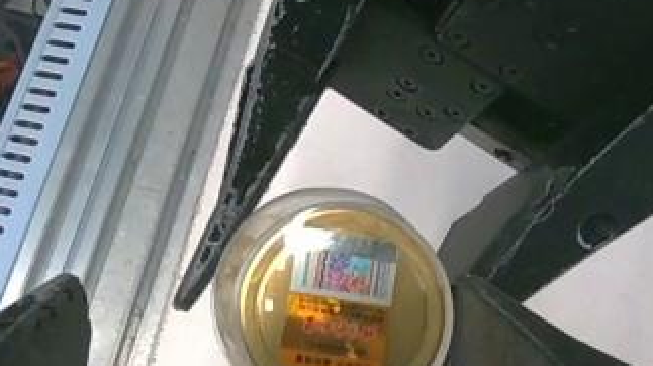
fingertips → the gold lid at (x=334, y=304) (centimetres)	1.6
approach-axis distance from the gripper tips to the aluminium rail at (x=132, y=35) (centimetres)	29.7
lateral move to align with the aluminium rail at (x=132, y=35) (centimetres)	8.6 left
